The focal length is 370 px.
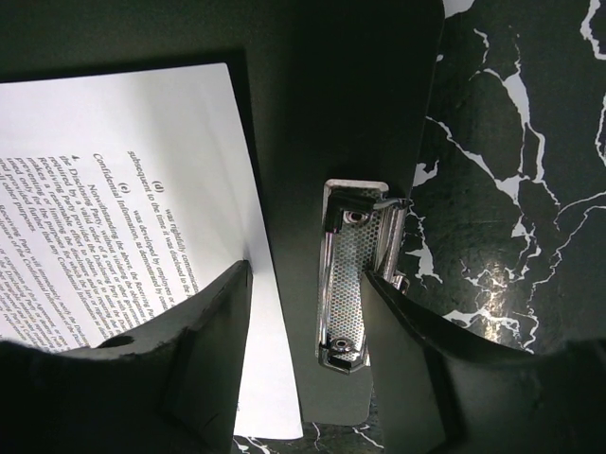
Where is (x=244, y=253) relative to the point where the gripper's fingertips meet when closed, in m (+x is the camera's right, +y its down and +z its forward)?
(-0.023, -0.010, 0.001)

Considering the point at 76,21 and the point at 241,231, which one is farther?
the point at 241,231

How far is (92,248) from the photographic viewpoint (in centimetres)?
15.4

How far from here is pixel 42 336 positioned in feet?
0.624

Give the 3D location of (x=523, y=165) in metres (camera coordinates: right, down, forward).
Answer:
(0.073, -0.022, 0.124)

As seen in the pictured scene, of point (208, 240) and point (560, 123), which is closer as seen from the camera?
point (560, 123)

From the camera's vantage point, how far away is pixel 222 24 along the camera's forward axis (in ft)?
0.347

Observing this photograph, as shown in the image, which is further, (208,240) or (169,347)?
(208,240)

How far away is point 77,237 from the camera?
152 millimetres

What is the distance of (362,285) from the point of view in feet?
0.482

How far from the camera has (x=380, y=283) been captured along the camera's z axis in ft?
0.408

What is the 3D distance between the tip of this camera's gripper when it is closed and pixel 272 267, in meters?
0.014

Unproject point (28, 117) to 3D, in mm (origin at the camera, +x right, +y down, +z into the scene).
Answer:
(-94, -38, 124)

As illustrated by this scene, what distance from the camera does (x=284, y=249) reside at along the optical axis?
0.492 ft

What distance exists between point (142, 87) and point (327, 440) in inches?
8.86

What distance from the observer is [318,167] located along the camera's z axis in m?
0.129

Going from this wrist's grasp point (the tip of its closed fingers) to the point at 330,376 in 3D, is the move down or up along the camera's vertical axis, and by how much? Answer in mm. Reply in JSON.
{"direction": "down", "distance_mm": 58}

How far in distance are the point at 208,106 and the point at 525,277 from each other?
13.9 centimetres

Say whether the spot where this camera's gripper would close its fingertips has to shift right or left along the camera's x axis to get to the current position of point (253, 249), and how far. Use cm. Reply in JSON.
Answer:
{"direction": "left", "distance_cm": 2.0}

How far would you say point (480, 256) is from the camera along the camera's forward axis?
14.7cm

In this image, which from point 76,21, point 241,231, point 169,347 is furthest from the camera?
point 241,231

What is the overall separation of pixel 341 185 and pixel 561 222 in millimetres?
83

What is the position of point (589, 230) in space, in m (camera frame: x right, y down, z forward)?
(0.105, 0.000, 0.137)

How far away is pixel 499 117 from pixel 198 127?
3.81 inches

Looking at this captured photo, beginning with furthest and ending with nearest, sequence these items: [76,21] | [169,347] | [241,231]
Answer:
[241,231] → [76,21] → [169,347]

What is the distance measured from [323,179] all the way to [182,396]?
0.083m

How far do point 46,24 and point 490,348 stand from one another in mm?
144
